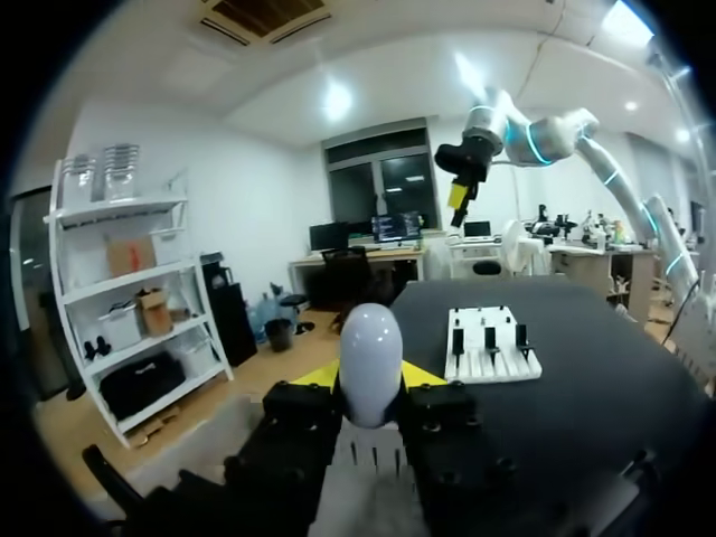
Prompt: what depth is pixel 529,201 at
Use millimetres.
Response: Pixel 529,201 sits about 2359 millimetres away.

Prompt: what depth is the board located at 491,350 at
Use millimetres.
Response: The board located at 491,350 sits about 334 millimetres away.

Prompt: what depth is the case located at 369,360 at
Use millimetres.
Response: The case located at 369,360 sits about 84 millimetres away.

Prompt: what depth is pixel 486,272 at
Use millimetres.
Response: Pixel 486,272 sits about 2080 millimetres away.

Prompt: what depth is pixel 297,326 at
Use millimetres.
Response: Pixel 297,326 sits about 2502 millimetres away.

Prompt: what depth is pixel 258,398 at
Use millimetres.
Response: Pixel 258,398 sits about 202 millimetres away.

